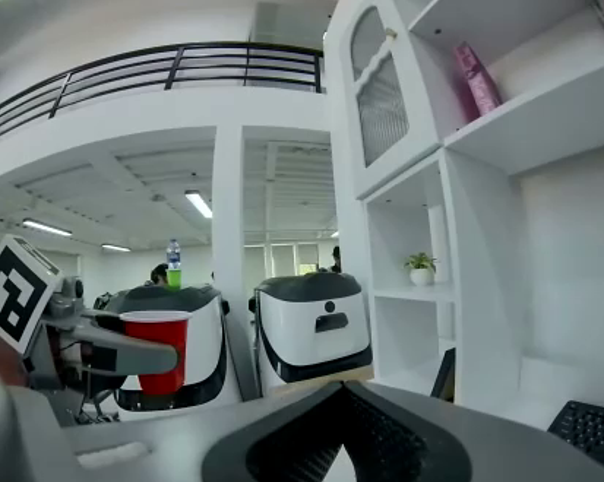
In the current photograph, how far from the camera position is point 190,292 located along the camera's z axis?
923 millimetres

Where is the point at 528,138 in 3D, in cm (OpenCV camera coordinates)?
(34.0, -18.4, 22.8)

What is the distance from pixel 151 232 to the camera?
14.681 feet

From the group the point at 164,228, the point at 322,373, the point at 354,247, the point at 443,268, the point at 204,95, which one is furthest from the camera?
the point at 164,228

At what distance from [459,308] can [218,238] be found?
1.573 m

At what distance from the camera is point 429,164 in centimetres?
34.2

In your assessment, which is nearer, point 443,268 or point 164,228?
point 443,268

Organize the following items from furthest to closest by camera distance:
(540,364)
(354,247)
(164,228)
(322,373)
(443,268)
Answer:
(164,228)
(354,247)
(322,373)
(443,268)
(540,364)

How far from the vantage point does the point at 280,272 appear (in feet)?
15.026

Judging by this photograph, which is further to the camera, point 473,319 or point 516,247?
point 516,247

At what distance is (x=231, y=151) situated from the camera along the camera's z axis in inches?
68.26

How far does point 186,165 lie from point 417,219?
276.5cm

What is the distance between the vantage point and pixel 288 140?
2.067 m

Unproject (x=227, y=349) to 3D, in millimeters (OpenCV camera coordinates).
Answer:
(-383, 516, 1004)

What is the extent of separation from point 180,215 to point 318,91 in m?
3.224

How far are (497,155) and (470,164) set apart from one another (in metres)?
0.061

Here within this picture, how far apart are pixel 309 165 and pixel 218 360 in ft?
8.311

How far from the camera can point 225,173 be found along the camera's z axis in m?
1.695

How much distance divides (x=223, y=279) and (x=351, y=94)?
136.4 centimetres

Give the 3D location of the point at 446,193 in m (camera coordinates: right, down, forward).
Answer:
(0.223, -0.083, 0.303)

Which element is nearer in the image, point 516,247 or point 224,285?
point 516,247

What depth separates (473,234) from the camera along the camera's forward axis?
292 mm

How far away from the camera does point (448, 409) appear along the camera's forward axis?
2.14 inches
